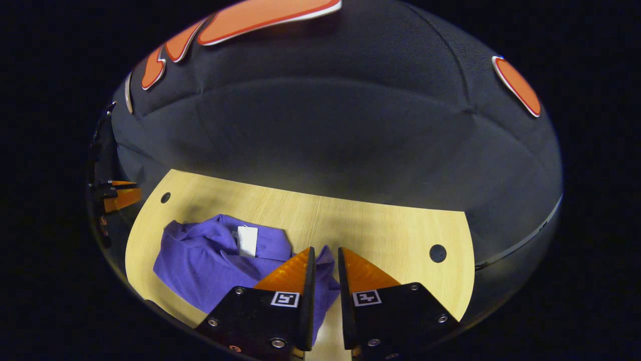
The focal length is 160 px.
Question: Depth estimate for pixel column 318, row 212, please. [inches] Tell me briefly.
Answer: 14.2 in from the camera.

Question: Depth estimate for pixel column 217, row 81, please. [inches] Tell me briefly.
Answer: 4.5 in from the camera.

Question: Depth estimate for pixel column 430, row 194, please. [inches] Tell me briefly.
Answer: 11.0 in from the camera.

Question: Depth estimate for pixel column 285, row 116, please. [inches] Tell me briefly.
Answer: 6.5 in from the camera.

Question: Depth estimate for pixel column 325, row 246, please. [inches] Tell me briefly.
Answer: 11.8 in from the camera.

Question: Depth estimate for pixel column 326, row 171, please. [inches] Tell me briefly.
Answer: 10.7 in from the camera.

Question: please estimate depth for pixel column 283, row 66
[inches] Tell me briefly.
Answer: Depth: 4.1 in.

